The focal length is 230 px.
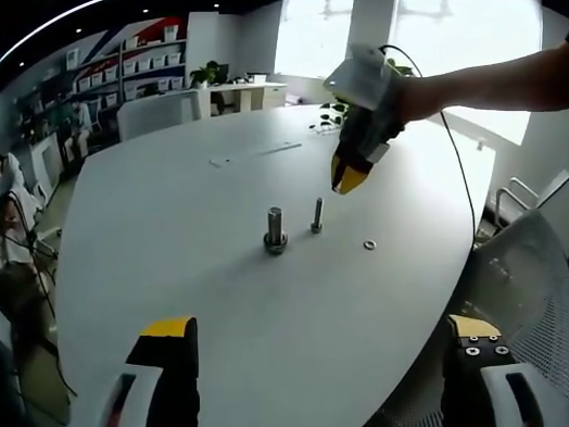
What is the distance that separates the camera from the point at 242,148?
69.1 centimetres

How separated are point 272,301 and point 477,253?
0.38 m

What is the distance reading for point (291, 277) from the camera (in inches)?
11.74

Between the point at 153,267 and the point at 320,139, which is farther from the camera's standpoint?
the point at 320,139

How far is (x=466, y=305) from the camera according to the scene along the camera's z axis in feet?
0.82

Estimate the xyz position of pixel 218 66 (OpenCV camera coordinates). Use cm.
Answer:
(-121.4, -250.4, 326.9)

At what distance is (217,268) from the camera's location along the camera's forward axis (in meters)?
0.31

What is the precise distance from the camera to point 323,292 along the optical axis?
277mm

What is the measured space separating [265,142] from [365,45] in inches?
22.40

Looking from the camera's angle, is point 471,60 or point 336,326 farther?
point 471,60

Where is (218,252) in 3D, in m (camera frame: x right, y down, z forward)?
(-0.099, 0.057, 0.331)

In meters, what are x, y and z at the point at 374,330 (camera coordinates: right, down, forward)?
(0.101, 0.138, 0.229)

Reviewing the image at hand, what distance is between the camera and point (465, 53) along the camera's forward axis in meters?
1.44

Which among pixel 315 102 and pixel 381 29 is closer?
pixel 381 29

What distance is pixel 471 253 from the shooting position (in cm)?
32.9

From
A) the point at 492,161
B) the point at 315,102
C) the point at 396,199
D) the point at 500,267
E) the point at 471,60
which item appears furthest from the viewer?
the point at 315,102

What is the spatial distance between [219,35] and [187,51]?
34.43 inches

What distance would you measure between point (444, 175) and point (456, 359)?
0.77 m

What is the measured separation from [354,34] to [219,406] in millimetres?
3635

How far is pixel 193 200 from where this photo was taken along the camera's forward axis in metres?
0.44

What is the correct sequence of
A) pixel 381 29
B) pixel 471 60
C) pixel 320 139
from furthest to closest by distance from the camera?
pixel 381 29
pixel 471 60
pixel 320 139

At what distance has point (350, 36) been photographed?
2448mm

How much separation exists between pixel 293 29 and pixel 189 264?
4.50 m
